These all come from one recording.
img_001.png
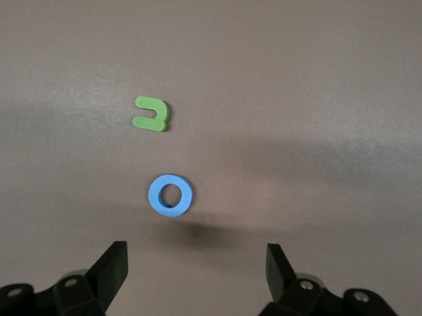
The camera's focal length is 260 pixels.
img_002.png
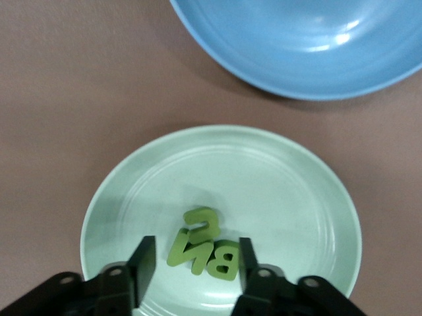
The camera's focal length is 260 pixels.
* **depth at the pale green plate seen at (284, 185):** 183 mm.
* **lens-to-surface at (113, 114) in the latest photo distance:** 175 mm.
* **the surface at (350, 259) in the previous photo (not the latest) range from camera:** 203 mm.
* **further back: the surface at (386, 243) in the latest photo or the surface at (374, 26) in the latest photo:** The surface at (386, 243) in the latest photo.
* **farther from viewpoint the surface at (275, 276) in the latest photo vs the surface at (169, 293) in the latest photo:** The surface at (169, 293) in the latest photo.
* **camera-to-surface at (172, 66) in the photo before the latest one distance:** 192 mm.
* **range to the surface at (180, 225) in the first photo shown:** 205 mm.
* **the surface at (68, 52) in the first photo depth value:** 193 mm.
